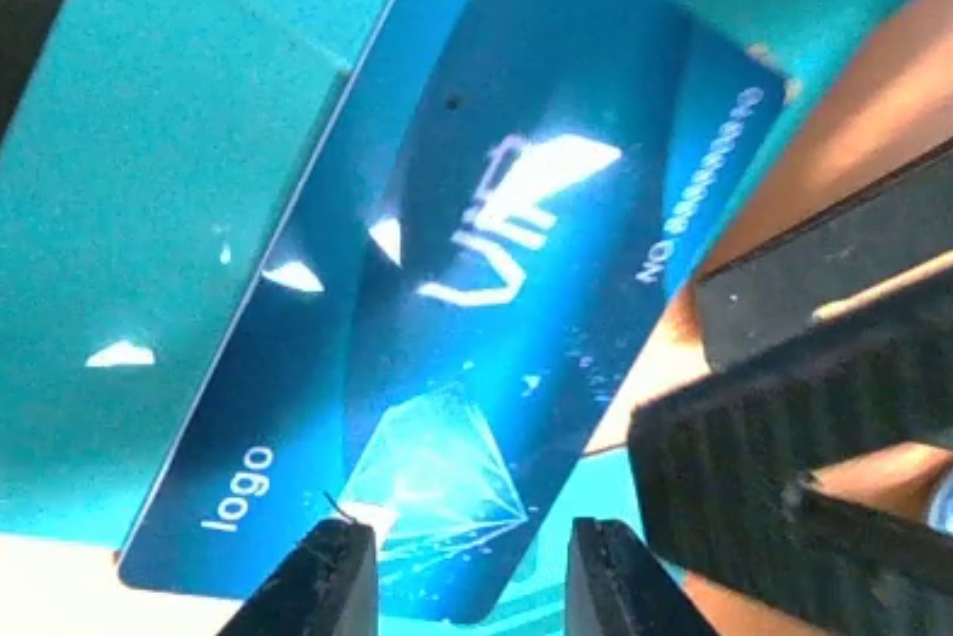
- If the end effector travels 1.7 centimetres straight along where it's pointed, does it stop short of the blue card @ column 539, row 144?
- yes
- camera image wise should i go up or down to be aiming at the blue card @ column 539, row 144
- up
